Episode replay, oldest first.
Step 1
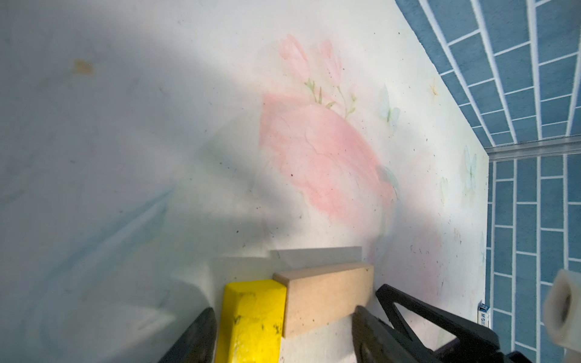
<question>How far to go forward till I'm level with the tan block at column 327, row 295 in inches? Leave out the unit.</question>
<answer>1.0</answer>
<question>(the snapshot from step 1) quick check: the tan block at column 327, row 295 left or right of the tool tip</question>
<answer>right</answer>
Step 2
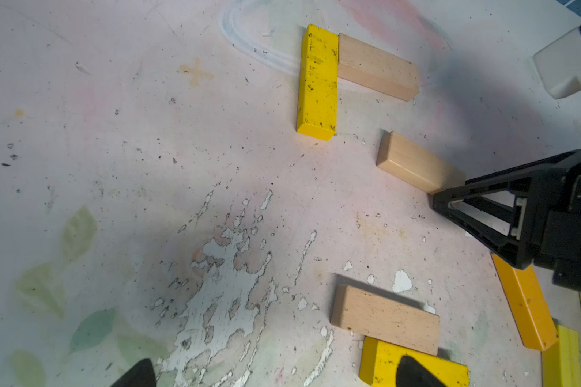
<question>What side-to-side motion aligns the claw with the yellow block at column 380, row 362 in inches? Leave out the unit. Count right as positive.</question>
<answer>3.0</answer>
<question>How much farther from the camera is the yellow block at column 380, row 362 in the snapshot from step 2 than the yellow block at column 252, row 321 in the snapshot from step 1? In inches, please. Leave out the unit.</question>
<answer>3.1</answer>
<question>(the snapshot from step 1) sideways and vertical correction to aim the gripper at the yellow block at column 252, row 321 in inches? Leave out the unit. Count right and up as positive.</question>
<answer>[-0.6, -0.2]</answer>
